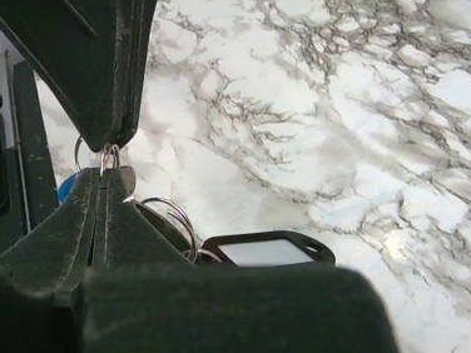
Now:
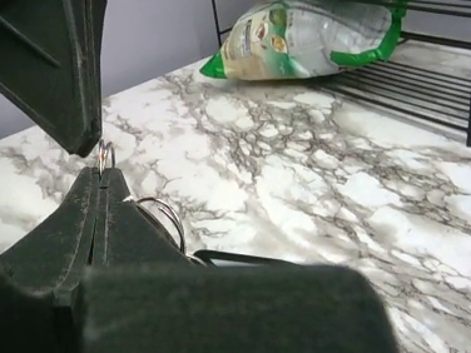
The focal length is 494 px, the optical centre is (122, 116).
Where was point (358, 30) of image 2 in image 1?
out of view
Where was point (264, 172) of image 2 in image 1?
[340, 70]
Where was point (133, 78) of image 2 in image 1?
out of view
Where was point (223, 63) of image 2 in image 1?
out of view
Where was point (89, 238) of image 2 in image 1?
on the gripper
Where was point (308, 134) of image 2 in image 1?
[395, 27]
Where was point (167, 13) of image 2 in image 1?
out of view
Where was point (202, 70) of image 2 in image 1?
out of view
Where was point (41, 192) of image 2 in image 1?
hidden
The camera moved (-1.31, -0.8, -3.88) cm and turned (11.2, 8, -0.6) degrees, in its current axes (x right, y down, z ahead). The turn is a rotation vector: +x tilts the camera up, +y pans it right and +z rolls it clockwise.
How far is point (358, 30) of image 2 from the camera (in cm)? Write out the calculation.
In image 1: out of view, so can't triangulate
Estimated depth: about 60.6 cm
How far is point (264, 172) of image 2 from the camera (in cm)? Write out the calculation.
In image 1: (340, 70)
Lens distortion: small
With the camera's turn undone = (340, 70) rotated by (-11.2, -8, 0.6) degrees = (262, 169)
Parallax in y = 169 - 172 = -3 px, too small to triangulate
Estimated depth: about 54.8 cm
